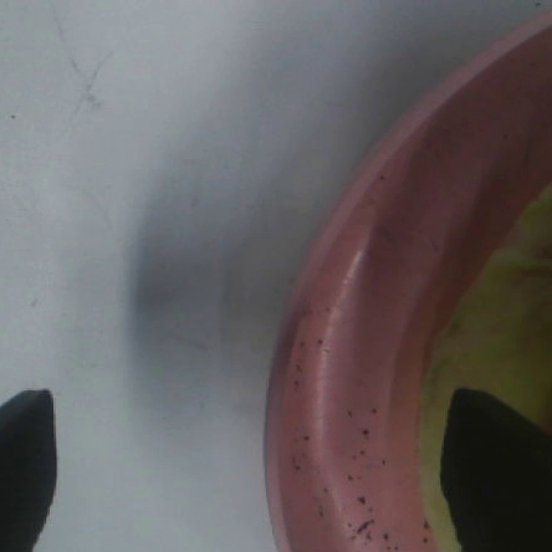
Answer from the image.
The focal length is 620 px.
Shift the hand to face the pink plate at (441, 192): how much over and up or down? Right by 5 centimeters and up by 4 centimeters.
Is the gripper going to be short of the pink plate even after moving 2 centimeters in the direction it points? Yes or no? Yes.
